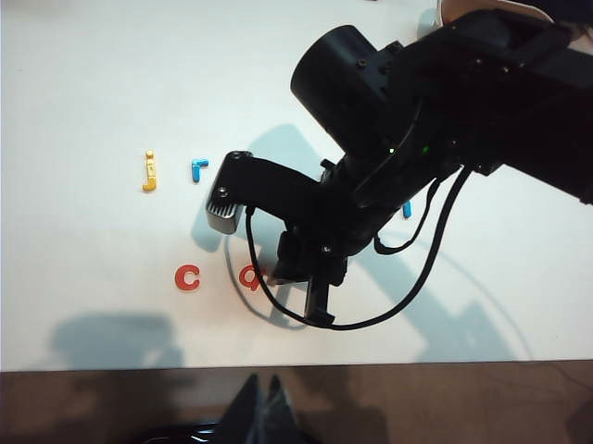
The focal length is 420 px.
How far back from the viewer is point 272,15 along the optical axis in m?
0.523

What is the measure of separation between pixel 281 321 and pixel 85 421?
80.6 cm

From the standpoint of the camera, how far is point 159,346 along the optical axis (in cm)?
37.5

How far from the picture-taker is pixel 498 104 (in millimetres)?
196

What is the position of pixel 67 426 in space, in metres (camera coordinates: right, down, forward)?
(-0.531, 0.458, 0.944)

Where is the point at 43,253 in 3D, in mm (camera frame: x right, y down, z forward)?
(-231, 27, 375)

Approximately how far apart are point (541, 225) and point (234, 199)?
406 mm

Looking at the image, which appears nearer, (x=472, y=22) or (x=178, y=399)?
(x=472, y=22)

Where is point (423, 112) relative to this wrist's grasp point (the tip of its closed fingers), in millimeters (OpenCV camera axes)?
(72, -96, 127)

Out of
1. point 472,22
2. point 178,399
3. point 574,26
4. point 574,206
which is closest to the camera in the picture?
point 472,22

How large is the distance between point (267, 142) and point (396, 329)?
0.798ft

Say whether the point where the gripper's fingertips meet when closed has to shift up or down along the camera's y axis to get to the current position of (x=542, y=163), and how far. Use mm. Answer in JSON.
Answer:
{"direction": "up", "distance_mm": 65}

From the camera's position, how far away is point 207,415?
1016 mm

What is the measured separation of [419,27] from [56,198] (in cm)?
49.6

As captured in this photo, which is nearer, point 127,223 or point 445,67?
point 445,67

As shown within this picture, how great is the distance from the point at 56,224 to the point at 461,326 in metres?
0.416

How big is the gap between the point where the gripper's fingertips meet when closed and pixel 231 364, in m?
0.309

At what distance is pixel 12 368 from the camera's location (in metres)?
0.342

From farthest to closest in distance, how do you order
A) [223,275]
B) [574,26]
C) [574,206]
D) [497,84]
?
[574,26] → [574,206] → [223,275] → [497,84]

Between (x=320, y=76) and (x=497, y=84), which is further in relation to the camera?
(x=320, y=76)

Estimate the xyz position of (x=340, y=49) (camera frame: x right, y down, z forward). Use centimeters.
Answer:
(2.3, -11.1, 27.0)

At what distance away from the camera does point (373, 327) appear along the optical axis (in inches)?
16.89

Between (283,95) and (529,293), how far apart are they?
0.366 metres

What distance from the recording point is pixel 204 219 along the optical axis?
0.421 metres

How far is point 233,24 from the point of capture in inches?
19.84

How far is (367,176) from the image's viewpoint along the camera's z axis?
0.282 meters

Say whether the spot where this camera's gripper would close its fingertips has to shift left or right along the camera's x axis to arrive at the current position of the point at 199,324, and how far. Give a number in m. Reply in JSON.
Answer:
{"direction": "left", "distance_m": 0.087}
